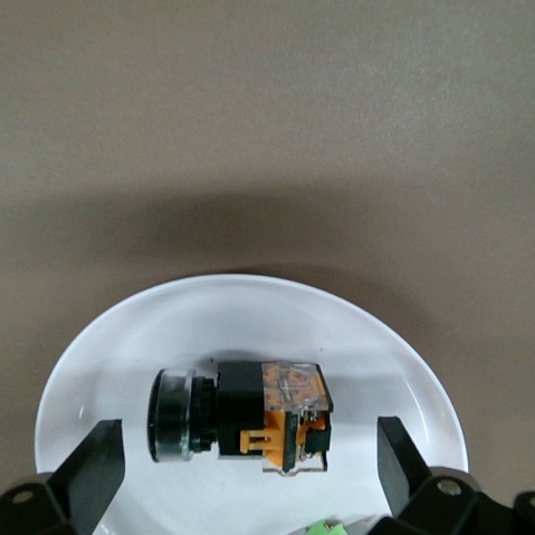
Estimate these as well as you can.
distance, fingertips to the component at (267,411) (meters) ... 0.012
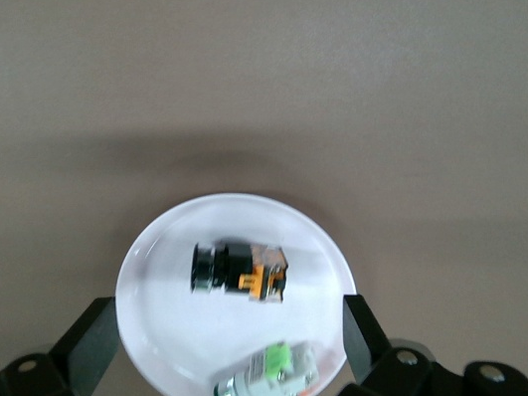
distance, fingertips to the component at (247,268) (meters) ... 0.102
